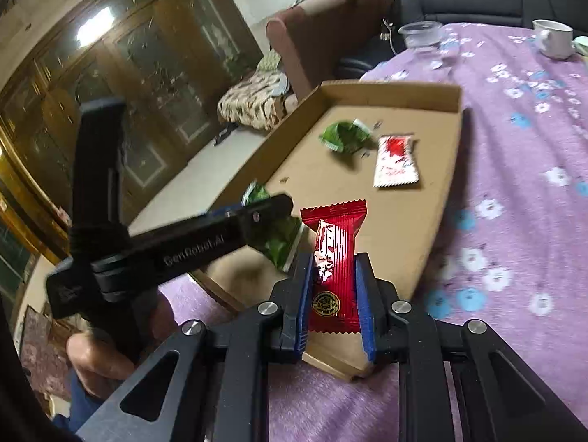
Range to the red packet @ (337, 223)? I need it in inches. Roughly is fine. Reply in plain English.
In camera coordinates, the red packet @ (337, 223) has a depth of 5 inches.
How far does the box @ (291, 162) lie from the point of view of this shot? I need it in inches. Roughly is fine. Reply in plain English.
The z-distance from the camera to the box @ (291, 162) is 12 inches.
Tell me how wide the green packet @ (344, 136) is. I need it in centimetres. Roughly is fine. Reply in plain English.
The true width of the green packet @ (344, 136) is 4 centimetres.
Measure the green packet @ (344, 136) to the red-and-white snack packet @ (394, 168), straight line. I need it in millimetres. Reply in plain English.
The distance of the green packet @ (344, 136) from the red-and-white snack packet @ (394, 168) is about 65 millimetres.
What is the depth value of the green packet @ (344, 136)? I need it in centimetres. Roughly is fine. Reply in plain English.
The estimated depth of the green packet @ (344, 136) from the camera is 26 centimetres.
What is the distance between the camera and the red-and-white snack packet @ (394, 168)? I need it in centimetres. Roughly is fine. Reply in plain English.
The distance between the lens and the red-and-white snack packet @ (394, 168) is 23 centimetres.
